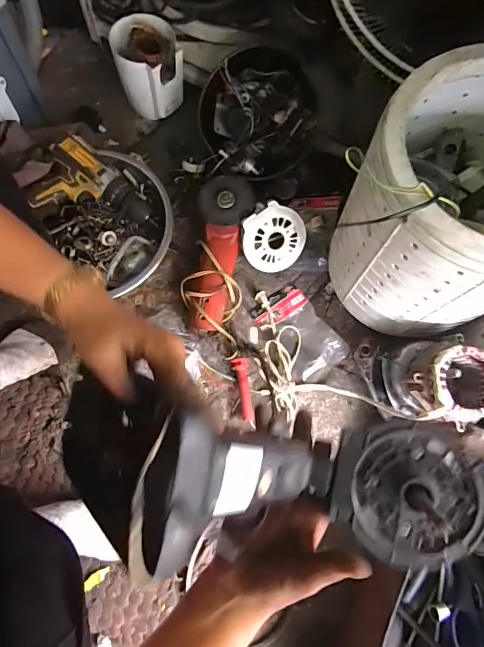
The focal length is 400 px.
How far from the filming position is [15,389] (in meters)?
0.670

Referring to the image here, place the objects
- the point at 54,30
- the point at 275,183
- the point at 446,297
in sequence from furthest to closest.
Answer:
the point at 54,30 > the point at 275,183 > the point at 446,297

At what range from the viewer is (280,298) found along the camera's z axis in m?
0.739

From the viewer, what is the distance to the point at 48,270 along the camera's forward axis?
1.078ft

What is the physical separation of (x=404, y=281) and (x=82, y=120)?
0.749 metres

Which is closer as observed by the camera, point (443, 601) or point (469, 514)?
point (469, 514)

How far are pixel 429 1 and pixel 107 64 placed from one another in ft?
2.274

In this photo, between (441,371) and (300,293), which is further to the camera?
(300,293)

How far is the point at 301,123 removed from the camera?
72.5 cm

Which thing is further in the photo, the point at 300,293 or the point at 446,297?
the point at 300,293

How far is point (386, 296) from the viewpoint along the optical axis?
1.887 feet

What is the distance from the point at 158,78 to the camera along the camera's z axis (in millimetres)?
763

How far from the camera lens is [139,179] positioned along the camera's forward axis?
0.752 meters

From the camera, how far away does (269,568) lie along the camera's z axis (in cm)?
29.4

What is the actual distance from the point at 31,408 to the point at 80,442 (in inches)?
13.74

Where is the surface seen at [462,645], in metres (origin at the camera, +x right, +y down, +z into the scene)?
(0.268, 0.389, 0.482)

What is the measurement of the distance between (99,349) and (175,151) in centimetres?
67.3

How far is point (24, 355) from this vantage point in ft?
2.161

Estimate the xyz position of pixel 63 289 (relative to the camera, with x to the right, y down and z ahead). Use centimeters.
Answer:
(-14.9, -2.9, 33.0)

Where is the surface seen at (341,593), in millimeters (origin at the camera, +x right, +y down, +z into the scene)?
(146, 393, 579)

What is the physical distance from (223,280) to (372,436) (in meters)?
0.428

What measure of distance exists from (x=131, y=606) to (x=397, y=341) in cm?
59.7

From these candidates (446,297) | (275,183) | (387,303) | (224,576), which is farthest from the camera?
(275,183)
